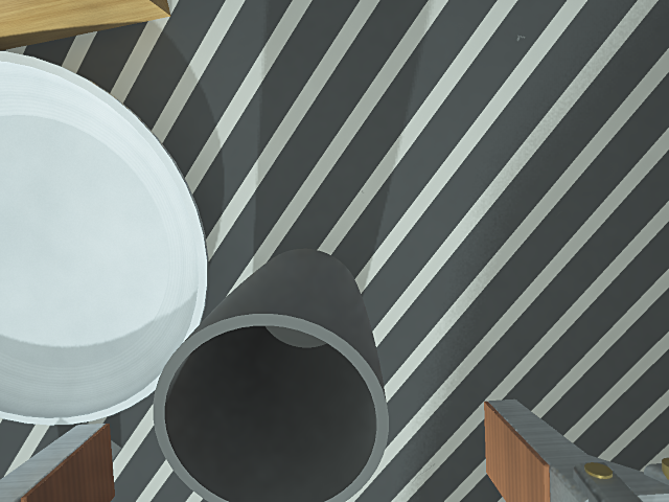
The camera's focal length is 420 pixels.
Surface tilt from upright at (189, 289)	60°
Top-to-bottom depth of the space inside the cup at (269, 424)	11.7 centimeters
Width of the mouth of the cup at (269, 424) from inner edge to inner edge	7.4 centimeters
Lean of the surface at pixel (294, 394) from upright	4°
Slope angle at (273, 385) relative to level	86°
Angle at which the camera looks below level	76°
